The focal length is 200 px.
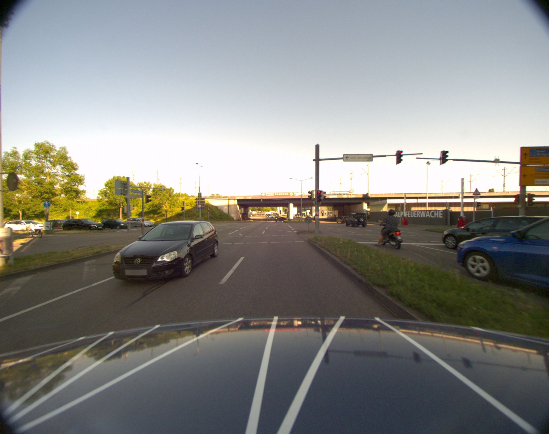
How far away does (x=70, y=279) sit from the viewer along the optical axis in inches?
224

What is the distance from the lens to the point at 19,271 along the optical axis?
6161 mm

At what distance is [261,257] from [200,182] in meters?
28.9

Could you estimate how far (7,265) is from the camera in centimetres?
668

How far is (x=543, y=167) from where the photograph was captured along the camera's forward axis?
12841 millimetres

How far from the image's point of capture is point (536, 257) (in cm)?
323

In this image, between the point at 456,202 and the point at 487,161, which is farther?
the point at 456,202

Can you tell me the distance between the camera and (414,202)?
43.0m

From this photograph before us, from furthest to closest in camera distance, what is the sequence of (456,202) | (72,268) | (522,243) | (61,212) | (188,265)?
(61,212), (456,202), (72,268), (188,265), (522,243)

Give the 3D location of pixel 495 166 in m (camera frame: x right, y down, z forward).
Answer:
(14.81, -3.35, 13.05)

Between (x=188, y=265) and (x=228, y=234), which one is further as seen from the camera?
(x=228, y=234)

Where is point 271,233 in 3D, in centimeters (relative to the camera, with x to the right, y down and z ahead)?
(-25, 151, 1820)

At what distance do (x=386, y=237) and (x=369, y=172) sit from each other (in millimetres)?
48397

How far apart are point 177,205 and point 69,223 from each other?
28760 mm

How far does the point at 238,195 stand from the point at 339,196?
93.3ft

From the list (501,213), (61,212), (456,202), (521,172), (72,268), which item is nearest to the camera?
(72,268)

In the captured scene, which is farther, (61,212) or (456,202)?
(61,212)

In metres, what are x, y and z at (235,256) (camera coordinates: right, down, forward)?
(-1.64, 1.67, 8.39)

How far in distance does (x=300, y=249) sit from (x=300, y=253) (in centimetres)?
87

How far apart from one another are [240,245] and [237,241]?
7.08ft

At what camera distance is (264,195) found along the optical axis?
55.4m

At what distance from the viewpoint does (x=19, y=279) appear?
5.68m

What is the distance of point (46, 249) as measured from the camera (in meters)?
10.2
